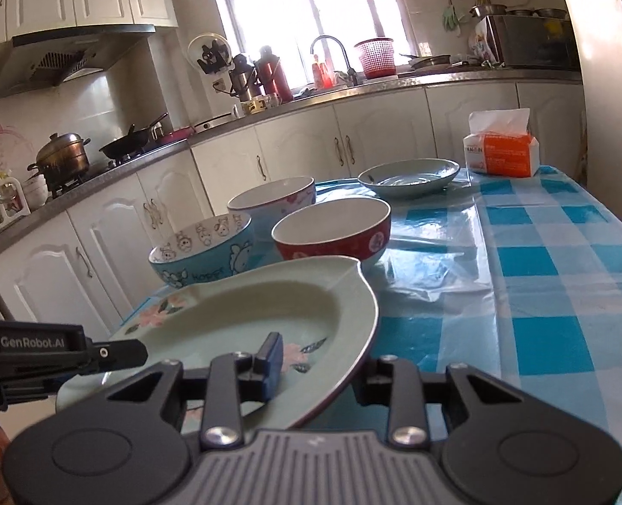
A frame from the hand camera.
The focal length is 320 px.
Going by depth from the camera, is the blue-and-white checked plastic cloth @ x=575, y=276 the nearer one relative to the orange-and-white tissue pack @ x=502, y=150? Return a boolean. True
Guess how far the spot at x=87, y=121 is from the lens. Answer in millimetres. About 1399 mm
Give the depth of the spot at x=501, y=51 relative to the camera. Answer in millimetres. About 985 mm
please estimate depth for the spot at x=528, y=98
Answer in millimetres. About 950 mm
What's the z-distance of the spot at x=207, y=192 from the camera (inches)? About 64.1 in
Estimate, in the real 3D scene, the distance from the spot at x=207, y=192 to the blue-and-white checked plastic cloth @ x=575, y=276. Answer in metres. About 1.660 m
